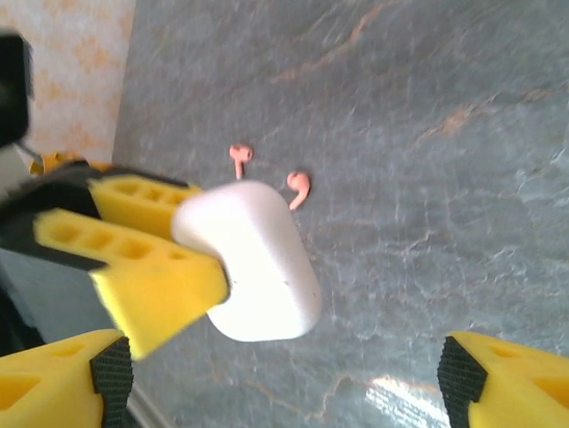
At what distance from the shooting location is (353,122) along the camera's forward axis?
30.8cm

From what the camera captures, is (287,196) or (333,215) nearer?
(333,215)

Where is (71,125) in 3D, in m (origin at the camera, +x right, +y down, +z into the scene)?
(-0.355, -0.147, 0.666)

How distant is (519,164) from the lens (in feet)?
0.738

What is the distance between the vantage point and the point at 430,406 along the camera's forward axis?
0.256m

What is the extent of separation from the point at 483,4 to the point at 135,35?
525mm

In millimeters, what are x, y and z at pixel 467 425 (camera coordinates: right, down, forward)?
(37, 42, 83)

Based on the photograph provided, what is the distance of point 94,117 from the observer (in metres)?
0.687

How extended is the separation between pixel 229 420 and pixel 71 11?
0.636 meters

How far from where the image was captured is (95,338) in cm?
8.4

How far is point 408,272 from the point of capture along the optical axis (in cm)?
27.1

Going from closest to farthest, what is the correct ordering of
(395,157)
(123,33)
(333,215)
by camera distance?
(395,157) → (333,215) → (123,33)

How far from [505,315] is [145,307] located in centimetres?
19.6

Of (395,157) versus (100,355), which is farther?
(395,157)

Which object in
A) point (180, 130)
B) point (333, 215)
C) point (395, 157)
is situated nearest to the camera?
point (395, 157)

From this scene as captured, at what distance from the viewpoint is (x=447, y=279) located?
252mm

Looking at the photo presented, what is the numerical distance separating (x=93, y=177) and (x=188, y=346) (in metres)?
0.330

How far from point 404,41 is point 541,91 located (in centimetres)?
10.0

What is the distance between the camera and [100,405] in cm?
8.1

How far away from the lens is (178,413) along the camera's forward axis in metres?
0.463

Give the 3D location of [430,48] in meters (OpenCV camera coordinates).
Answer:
(0.097, -0.110, 0.265)

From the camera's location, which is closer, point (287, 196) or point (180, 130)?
point (287, 196)

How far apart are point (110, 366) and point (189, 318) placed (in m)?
0.050
